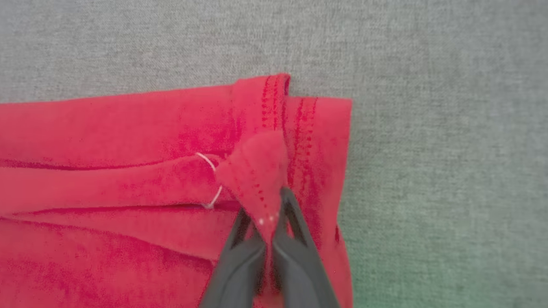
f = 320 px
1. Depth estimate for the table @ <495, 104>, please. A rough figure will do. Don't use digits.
twelve centimetres
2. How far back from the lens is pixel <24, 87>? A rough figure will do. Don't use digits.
sixteen centimetres
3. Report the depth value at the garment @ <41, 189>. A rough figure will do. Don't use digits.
thirteen centimetres
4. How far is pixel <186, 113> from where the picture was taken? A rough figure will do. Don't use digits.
thirteen centimetres
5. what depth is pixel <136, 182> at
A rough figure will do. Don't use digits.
twelve centimetres
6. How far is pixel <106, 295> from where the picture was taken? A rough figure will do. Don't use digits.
twelve centimetres
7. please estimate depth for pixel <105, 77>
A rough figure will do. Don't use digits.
fifteen centimetres
